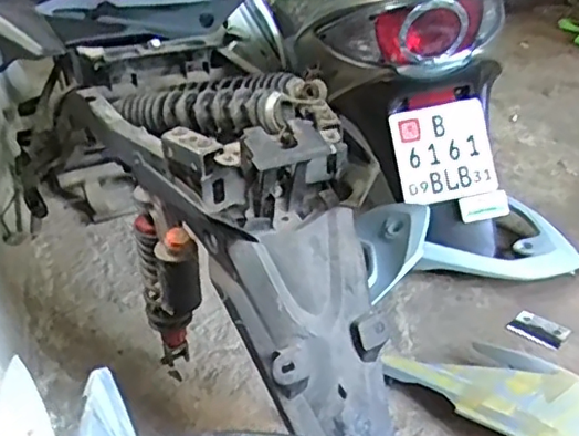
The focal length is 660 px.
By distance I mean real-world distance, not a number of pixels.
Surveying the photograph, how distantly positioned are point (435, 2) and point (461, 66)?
5.21 inches

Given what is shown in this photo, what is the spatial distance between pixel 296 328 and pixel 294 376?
51 mm

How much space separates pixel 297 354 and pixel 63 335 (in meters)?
0.508

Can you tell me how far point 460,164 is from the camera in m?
1.170

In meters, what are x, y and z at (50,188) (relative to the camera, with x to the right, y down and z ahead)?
(-0.483, -0.058, 1.382)

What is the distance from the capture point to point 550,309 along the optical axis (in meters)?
1.100

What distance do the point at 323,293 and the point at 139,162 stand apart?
9.63 inches

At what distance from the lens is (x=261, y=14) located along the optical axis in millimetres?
1550

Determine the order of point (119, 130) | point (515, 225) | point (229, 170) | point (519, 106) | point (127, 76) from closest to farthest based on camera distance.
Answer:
point (229, 170), point (119, 130), point (127, 76), point (515, 225), point (519, 106)

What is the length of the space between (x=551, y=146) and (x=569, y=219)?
29.5cm

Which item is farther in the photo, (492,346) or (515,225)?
(515,225)

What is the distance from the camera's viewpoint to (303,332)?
71.3 centimetres

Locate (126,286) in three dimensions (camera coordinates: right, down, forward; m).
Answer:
(-0.277, 0.117, 1.152)

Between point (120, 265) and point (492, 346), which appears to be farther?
point (120, 265)

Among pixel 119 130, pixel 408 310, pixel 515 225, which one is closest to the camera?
pixel 119 130

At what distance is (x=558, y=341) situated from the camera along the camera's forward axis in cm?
102.3

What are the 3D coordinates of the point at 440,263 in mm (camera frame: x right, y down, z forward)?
(261, 80, 1132)

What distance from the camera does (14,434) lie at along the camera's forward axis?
396 millimetres

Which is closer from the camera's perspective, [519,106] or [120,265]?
[120,265]

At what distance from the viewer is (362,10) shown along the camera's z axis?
110.7 centimetres

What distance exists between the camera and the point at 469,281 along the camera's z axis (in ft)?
3.729

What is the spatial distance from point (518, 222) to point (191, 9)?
2.286 feet

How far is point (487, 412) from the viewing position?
2.826ft
